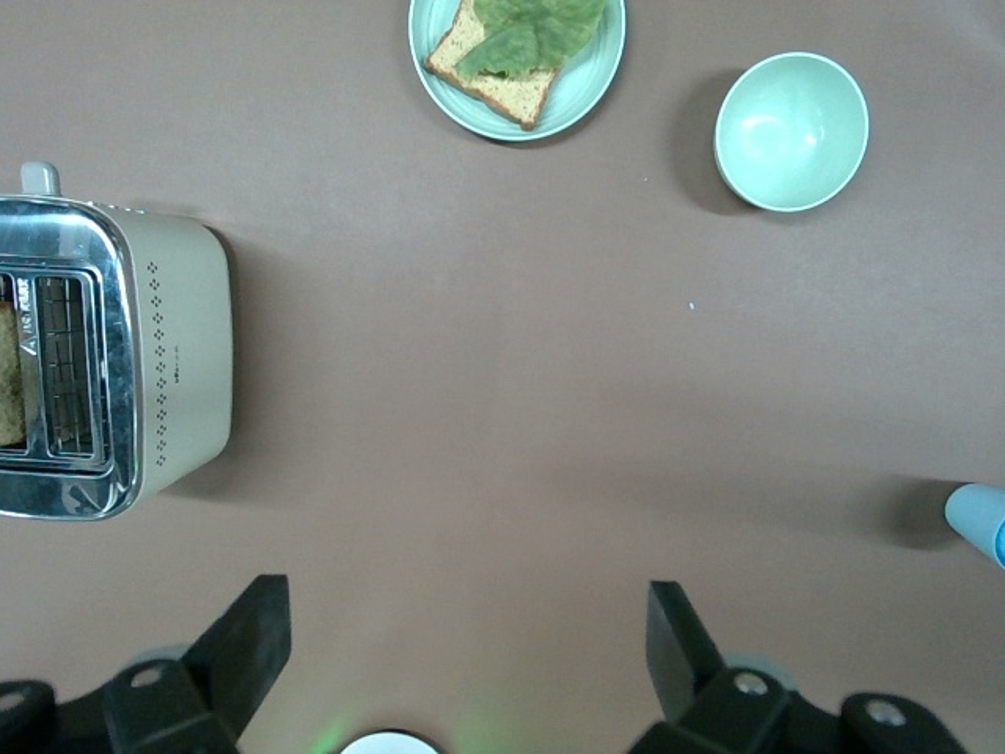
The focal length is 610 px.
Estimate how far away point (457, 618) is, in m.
0.682
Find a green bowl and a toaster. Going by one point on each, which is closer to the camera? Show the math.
Green bowl: pixel (793, 117), depth ≈ 57.0 cm
Toaster: pixel (116, 333), depth ≈ 45.4 cm
Depths: 45.4 < 57.0
Closer: toaster
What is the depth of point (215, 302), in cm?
57.9
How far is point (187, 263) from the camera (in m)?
0.530
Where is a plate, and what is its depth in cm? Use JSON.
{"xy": [588, 74], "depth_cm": 57.6}
